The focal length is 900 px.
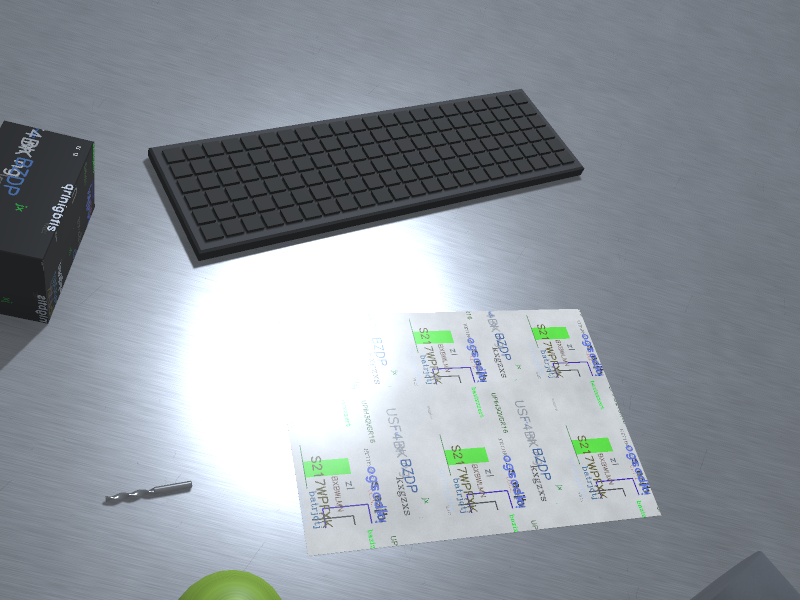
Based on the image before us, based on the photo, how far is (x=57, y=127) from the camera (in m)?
0.821

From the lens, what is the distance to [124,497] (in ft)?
2.055

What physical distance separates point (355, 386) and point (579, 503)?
0.204 m

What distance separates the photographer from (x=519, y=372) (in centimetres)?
78.8

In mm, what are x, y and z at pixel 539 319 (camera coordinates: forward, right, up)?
(831, 130, -18)

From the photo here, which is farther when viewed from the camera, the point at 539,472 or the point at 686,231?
the point at 686,231

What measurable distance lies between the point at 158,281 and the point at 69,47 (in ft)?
0.993

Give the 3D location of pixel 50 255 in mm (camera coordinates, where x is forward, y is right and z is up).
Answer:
(653, -255, 32)

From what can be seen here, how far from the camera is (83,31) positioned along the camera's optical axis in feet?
2.980

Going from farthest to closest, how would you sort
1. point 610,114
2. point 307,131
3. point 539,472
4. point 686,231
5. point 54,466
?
point 610,114 → point 686,231 → point 307,131 → point 539,472 → point 54,466

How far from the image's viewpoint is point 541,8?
116.0 cm

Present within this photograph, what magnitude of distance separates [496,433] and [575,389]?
0.096m

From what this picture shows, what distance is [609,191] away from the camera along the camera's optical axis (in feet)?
3.185

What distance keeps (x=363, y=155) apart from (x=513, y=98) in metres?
0.218

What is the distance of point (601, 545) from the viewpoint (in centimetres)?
70.4

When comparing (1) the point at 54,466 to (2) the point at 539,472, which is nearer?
(1) the point at 54,466

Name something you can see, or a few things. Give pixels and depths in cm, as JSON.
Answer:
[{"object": "box", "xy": [41, 215], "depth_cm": 65.8}]

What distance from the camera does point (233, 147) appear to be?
0.840m
